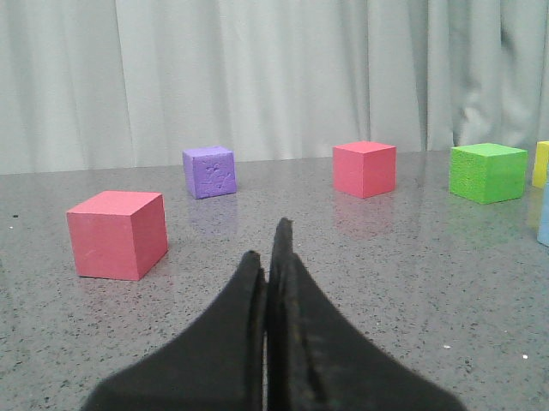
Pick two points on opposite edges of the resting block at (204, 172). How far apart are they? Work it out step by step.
Real size ~ 7.0 cm
Edge pixels: (185, 175), (234, 169)
Apparent size = sqrt((234 - 185)**2 + (175 - 169)**2) = 49 px
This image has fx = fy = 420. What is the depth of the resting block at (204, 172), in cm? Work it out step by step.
Depth = focal length * real size / apparent size = 420 * 7.0 / 49 = 60.0 cm
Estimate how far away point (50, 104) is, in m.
0.754
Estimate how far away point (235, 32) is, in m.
0.734
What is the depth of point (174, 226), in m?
0.484
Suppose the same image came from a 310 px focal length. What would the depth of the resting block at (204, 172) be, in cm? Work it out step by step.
Depth = focal length * real size / apparent size = 310 * 7.0 / 49 = 44.3 cm
